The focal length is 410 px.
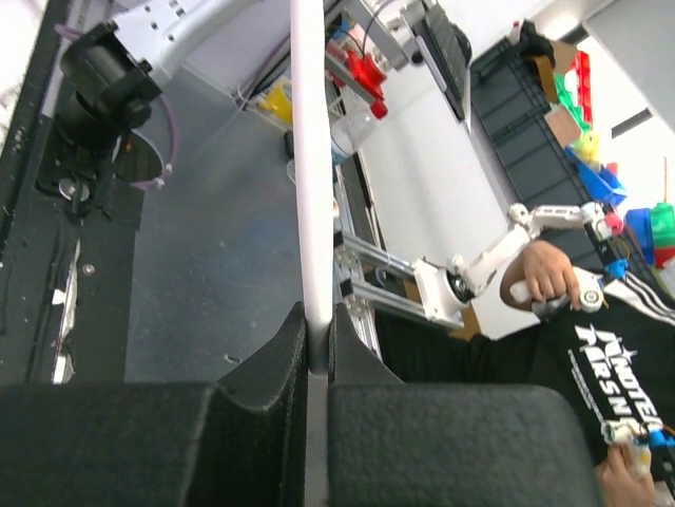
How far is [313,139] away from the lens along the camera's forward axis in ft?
0.343

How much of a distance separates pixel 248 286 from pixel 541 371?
679mm

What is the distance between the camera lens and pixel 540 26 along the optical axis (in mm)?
2297

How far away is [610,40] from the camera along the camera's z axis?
6.834 ft

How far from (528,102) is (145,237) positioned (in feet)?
6.835

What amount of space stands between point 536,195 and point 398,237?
0.828 metres

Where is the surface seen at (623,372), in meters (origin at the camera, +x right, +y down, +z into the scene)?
(0.566, 0.227, 0.817)

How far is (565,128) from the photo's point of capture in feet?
6.083

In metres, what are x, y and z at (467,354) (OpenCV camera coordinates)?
(0.326, 0.246, 1.062)

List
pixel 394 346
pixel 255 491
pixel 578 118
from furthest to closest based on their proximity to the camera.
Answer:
pixel 578 118 → pixel 394 346 → pixel 255 491

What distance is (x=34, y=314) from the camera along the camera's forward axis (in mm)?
385

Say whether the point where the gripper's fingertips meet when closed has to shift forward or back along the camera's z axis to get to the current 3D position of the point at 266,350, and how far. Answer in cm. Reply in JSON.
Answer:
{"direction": "back", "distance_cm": 5.1}

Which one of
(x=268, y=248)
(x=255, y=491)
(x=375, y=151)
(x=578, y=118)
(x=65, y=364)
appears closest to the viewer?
(x=255, y=491)

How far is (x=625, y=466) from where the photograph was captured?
0.699m

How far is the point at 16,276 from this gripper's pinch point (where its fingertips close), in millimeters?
387

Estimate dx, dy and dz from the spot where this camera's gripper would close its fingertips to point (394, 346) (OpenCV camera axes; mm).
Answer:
(142, 202, 890)

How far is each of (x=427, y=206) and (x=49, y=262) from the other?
2126 millimetres

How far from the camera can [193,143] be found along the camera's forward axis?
65.9cm

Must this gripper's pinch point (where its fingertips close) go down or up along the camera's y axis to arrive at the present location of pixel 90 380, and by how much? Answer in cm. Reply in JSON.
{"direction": "down", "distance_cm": 9.9}

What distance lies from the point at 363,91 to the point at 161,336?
3.622 ft

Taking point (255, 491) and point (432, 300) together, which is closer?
point (255, 491)

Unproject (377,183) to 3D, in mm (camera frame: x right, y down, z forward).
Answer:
(235, -492, 2706)

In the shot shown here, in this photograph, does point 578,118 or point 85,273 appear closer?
point 85,273

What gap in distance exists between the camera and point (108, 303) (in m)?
0.441

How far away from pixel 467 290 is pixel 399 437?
998 millimetres

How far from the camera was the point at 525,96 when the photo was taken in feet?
6.804

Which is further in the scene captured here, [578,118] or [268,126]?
[578,118]
